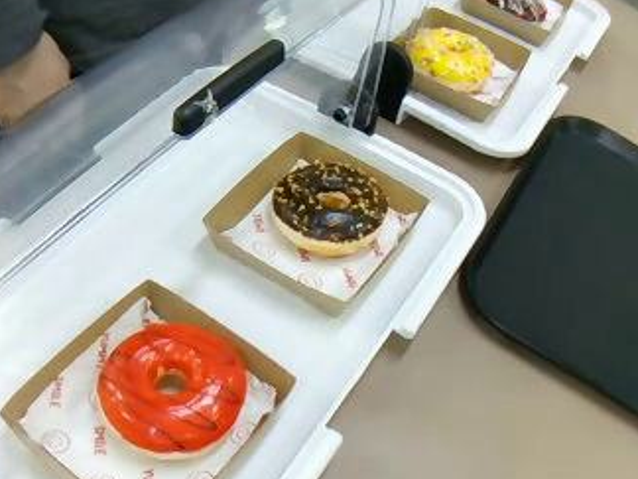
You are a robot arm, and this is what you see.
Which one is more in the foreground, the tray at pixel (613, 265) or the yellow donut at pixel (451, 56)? the tray
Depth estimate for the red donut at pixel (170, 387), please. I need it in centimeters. 43.6 centimeters
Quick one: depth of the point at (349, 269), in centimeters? 54.8 centimeters
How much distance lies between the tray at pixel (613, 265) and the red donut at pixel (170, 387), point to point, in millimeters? 423 millimeters
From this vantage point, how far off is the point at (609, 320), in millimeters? 583 millimeters
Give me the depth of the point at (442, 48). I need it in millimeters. 747 millimeters
